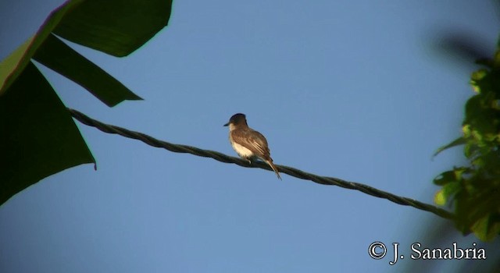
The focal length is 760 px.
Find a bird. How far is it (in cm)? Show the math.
Location: (248, 141)
Endpoints: (229, 119), (280, 179)
Size in pixels = √((280 − 229)² + (179 − 119)²) = 79 px
Physical size ≈ 15.5 cm
Distance from the camera = focal length × physical size ÷ size in pixels = 760 × 15.5 ÷ 79 = 149.1 cm
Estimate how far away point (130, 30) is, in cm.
60.1
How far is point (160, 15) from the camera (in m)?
0.596
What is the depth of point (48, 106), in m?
0.587
